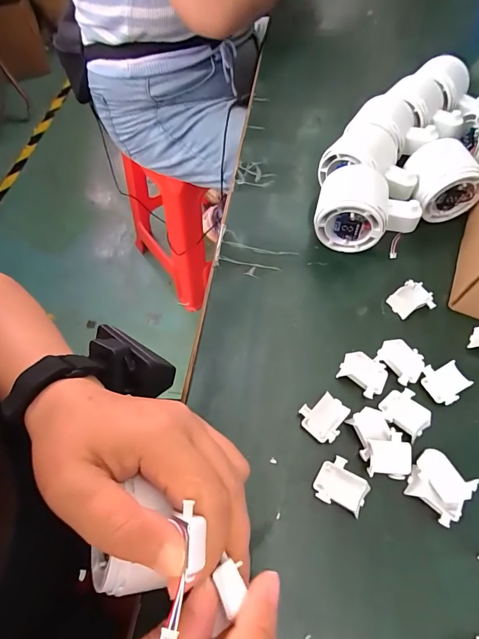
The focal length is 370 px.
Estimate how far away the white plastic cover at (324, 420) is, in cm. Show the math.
Edge pixels: (303, 405), (338, 435)
Actual size ≈ 3.3 cm
Size in pixels = √((338 − 303)² + (435 − 405)²) = 46 px
Depth = focal length × actual size / size in pixels = 370 × 3.3 / 46 = 26.5 cm
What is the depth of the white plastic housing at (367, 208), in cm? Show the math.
Edge pixels: (314, 212), (422, 212)
Actual size ≈ 9.3 cm
Size in pixels = 422 − 314 = 108 px
Depth = focal length × actual size / size in pixels = 370 × 9.3 / 108 = 31.9 cm
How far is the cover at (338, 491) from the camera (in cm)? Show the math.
Edge pixels: (318, 472), (365, 496)
Actual size ≈ 3.5 cm
Size in pixels = √((365 − 318)² + (496 − 472)²) = 53 px
Depth = focal length × actual size / size in pixels = 370 × 3.5 / 53 = 24.4 cm
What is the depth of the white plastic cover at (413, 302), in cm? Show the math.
Edge pixels: (400, 319), (431, 292)
Actual size ≈ 3.4 cm
Size in pixels = √((431 − 400)² + (319 − 292)²) = 41 px
Depth = focal length × actual size / size in pixels = 370 × 3.4 / 41 = 30.7 cm
